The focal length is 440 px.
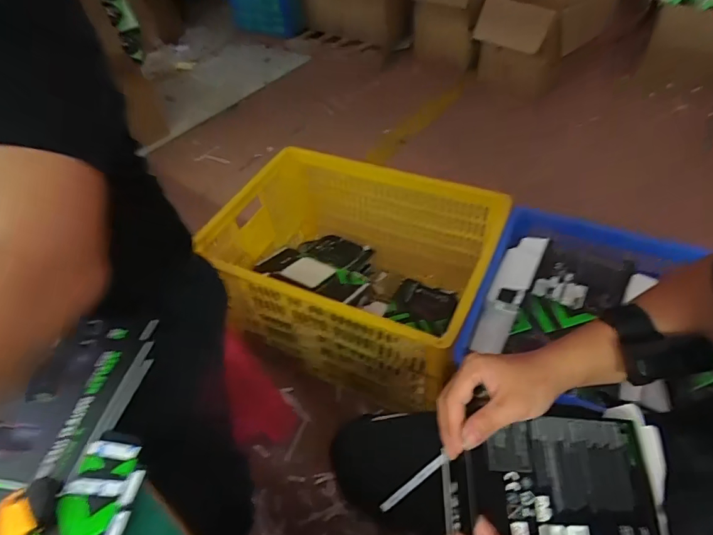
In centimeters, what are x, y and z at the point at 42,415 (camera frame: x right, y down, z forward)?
(-30.8, 14.5, 43.2)

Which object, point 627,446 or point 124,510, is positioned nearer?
point 124,510

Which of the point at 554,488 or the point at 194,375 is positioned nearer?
the point at 554,488

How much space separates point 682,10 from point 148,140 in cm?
271.1

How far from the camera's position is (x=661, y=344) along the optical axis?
0.39 m

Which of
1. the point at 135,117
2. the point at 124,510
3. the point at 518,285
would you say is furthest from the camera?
the point at 135,117

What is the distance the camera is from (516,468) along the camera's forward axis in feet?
1.35

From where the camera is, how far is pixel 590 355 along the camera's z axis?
41.9 cm

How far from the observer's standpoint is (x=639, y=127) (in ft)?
7.25

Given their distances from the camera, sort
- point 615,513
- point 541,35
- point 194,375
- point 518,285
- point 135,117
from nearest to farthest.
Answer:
point 615,513, point 194,375, point 518,285, point 541,35, point 135,117

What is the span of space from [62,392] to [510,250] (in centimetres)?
88.6

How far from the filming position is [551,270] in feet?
3.22

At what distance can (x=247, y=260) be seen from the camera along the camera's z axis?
1.28 m

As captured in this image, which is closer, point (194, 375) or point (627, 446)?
point (627, 446)

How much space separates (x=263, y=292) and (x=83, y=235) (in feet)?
2.30

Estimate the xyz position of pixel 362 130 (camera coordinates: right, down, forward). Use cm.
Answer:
(3.4, -77.2, 247.5)

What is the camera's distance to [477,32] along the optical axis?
2.19 metres

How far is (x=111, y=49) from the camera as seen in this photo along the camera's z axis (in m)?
1.77

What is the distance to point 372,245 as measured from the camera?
1456 mm

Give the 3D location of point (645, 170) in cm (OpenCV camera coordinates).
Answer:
(142.2, -47.7, 216.4)

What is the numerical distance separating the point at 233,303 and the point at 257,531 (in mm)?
552

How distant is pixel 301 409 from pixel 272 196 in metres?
0.66

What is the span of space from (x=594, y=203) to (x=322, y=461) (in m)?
1.95
